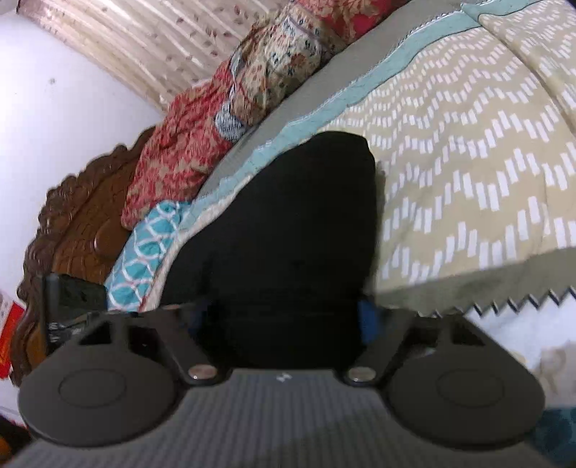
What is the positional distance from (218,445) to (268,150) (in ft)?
1.597

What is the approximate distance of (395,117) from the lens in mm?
215

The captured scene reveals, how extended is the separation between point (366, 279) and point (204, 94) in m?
1.161

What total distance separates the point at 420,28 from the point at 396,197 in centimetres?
29.5

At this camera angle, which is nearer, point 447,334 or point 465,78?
point 447,334

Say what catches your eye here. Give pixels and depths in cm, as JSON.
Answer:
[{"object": "bedspread", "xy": [468, 151], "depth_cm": 12.0}, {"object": "black cloth", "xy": [288, 223], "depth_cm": 14.3}, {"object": "carved brown wooden headboard", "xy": [79, 223], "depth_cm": 93.1}]

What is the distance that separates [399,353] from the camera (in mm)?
64

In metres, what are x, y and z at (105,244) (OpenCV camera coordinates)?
(-0.754, 0.058, 0.975)

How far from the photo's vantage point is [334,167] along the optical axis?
153 millimetres

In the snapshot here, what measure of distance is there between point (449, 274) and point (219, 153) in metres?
0.756

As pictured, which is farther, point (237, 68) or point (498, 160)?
point (237, 68)

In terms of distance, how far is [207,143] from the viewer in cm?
76.9

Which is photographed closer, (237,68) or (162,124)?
(237,68)

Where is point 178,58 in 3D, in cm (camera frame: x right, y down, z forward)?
(-56.4, -94.2, 116.8)

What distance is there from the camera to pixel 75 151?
107.1cm

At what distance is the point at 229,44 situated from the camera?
1073mm

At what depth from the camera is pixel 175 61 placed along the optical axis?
1.180m

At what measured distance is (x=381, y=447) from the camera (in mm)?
33
